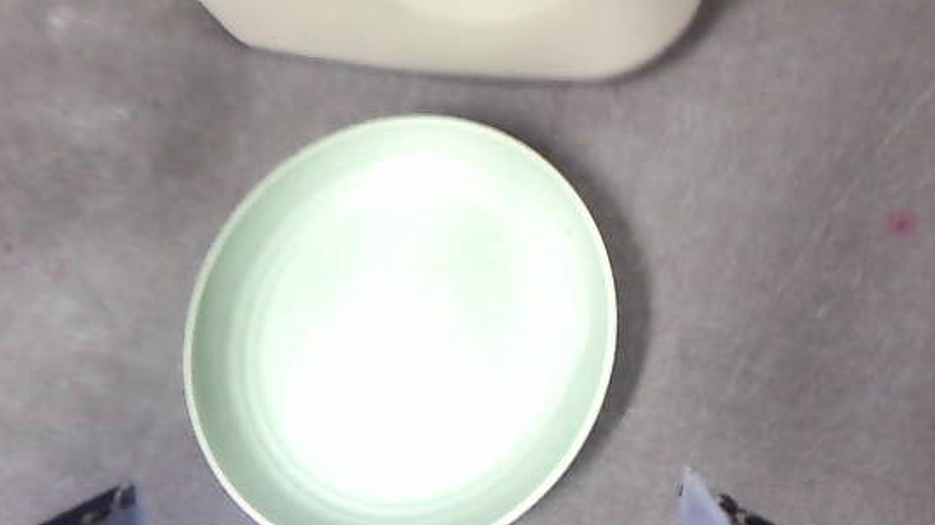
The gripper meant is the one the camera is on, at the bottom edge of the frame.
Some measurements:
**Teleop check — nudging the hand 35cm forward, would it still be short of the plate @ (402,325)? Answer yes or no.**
No.

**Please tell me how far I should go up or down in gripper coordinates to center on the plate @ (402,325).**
Down 4.5cm.

